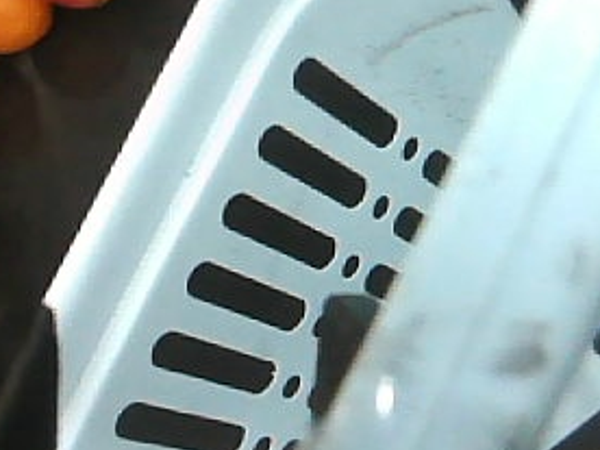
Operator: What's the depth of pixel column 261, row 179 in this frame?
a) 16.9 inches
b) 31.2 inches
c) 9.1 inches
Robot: c
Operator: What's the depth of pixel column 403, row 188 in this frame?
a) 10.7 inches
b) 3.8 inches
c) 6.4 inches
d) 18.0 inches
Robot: a
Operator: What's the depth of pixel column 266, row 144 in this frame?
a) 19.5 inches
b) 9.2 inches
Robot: b
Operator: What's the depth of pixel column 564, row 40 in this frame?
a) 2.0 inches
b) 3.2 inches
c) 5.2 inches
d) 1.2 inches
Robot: b
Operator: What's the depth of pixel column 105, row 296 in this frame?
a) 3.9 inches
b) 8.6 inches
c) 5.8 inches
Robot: b
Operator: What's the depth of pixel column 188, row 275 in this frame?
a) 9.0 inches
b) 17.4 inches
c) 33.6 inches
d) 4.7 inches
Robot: a
